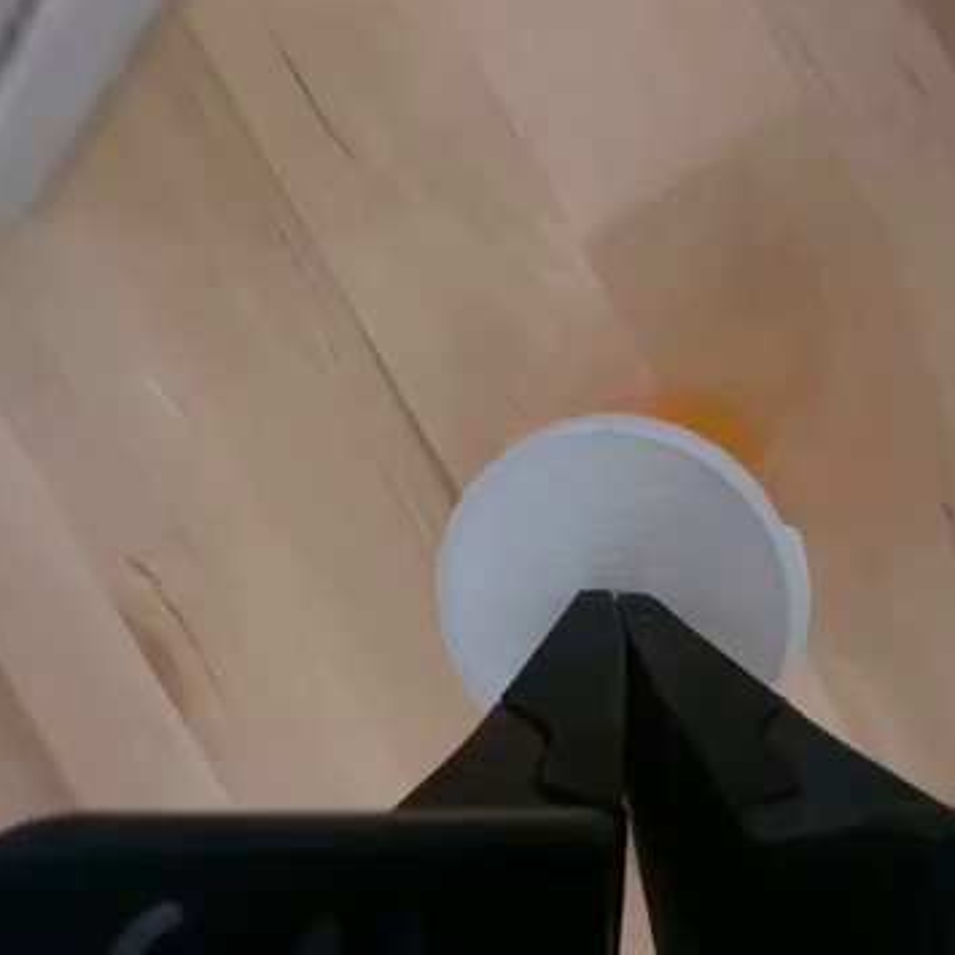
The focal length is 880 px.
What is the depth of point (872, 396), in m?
0.145
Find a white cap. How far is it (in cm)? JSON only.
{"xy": [617, 507], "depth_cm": 10.9}
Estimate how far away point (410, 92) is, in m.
0.148
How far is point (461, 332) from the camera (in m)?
0.156
